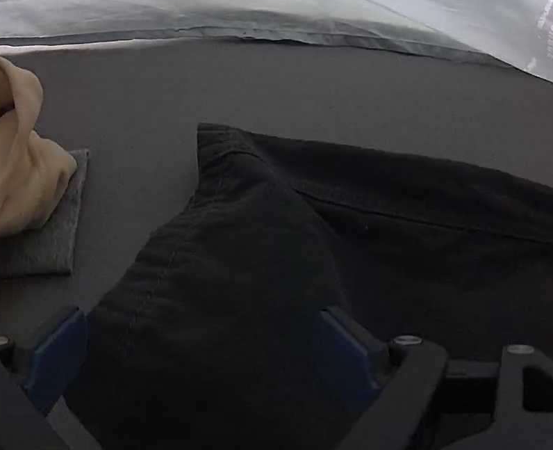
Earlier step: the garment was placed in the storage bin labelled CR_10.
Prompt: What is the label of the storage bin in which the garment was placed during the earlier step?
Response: The storage bin was labelled CR_10.

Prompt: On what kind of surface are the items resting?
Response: The items are resting on a plain, dark grey surface.

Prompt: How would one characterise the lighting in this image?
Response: Rather dim

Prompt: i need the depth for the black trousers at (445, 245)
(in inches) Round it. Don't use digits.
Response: Ten inches.

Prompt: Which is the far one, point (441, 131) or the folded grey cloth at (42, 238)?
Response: Point (441, 131).

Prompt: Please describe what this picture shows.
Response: A gripper with two blue-padded fingers is positioned over a black garment, with beige and grey fabric lying to the left.

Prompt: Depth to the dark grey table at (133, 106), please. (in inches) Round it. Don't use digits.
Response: Fifteen inches.

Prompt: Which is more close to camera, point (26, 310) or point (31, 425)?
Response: Point (31, 425).

